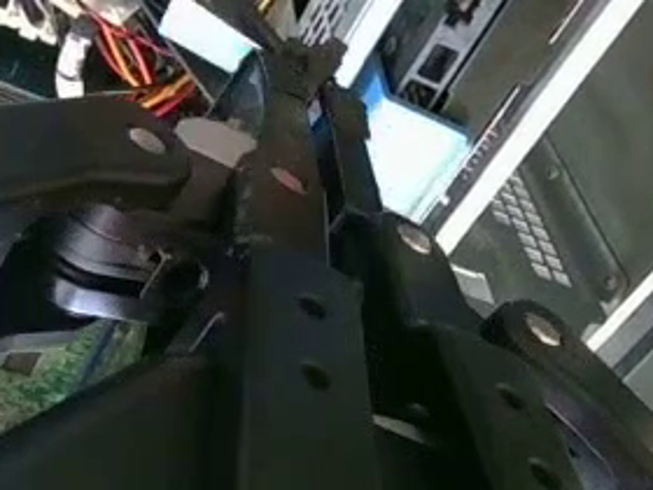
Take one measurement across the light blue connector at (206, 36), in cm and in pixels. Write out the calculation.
Real span ~ 1.5 cm
Edges: (167, 10), (240, 59)
Apparent span = sqrt((240 - 167)**2 + (59 - 10)**2) = 88 px
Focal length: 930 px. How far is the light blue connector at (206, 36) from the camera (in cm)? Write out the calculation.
Distance = focal length * real span / apparent span = 930 * 1.5 / 88 = 15.9 cm
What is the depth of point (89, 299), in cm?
10.8
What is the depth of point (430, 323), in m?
0.11
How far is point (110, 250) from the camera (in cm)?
10.8
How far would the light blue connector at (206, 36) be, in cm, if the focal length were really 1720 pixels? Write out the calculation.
Distance = focal length * real span / apparent span = 1720 * 1.5 / 88 = 29.3 cm
